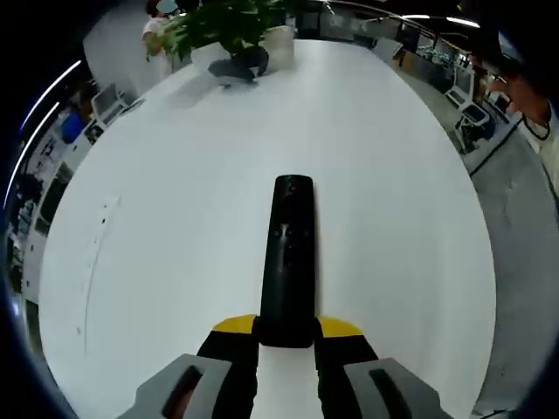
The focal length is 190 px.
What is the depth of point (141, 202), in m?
0.198
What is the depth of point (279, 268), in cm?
12.4
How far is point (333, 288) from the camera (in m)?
0.147
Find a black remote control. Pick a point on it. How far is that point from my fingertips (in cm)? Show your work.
Where the fingertips would meet: pixel (285, 295), depth ≈ 12.4 cm
Black remote control: pixel (286, 320), depth ≈ 10.7 cm
Ahead = object depth - fingertip depth = 10.7 - 12.4 = -1.7 cm
Right of the fingertips ≈ 0.1 cm
Down from the fingertips ≈ 1.2 cm
Distance = √(ahead² + right² + down²) = √((-1.7)² + 0.1² + 1.2²) = 2.1 cm
